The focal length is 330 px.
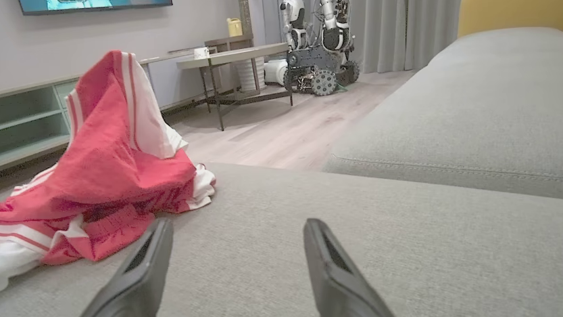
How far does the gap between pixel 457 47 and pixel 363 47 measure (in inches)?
81.17

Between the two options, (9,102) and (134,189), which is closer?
(134,189)

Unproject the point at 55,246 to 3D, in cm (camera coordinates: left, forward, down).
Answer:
(21.9, 28.8, 8.4)

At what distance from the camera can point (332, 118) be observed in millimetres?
2184

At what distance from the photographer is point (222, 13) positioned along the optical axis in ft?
11.35

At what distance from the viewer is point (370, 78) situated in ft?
11.31

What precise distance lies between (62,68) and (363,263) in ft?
8.20

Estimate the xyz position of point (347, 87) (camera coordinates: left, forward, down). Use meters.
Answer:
(-0.563, 3.121, -0.605)

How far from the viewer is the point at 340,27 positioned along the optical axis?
287.7cm

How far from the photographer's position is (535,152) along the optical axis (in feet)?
1.66

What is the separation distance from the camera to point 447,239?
273 mm

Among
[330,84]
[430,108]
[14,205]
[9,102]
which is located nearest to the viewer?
[14,205]

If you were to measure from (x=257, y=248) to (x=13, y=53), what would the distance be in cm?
234.4

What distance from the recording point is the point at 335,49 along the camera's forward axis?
2.97 meters

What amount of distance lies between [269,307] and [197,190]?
0.19m

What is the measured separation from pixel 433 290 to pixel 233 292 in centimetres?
13.3

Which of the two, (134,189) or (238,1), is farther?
(238,1)

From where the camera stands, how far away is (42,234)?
0.29 metres

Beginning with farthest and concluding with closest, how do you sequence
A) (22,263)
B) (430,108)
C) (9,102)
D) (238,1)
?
1. (238,1)
2. (9,102)
3. (430,108)
4. (22,263)

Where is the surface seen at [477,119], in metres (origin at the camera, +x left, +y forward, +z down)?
(-0.324, 0.614, -0.062)

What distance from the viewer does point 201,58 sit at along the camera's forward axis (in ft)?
6.92

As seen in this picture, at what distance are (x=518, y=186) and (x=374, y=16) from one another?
344.5 centimetres
